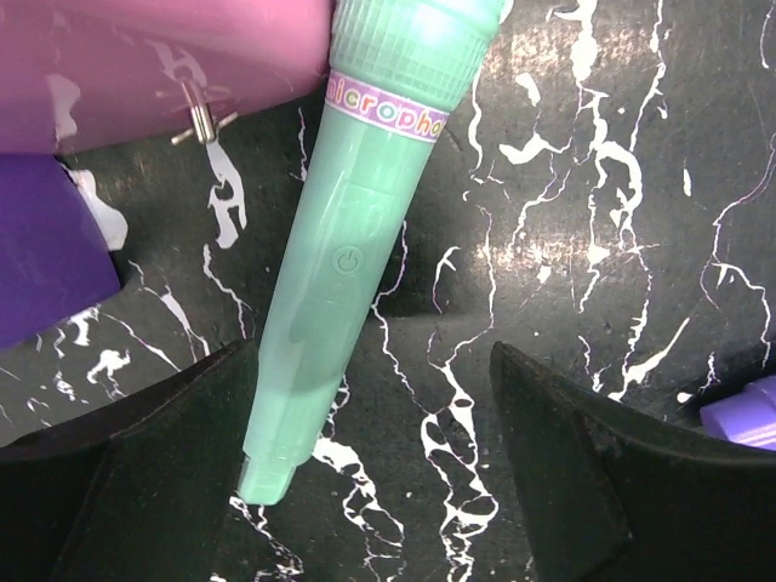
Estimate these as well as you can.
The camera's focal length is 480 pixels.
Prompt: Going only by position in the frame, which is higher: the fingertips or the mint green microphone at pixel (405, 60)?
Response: the mint green microphone at pixel (405, 60)

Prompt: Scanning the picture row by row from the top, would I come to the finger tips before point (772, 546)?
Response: yes

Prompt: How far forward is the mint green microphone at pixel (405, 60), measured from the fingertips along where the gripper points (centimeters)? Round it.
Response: 4

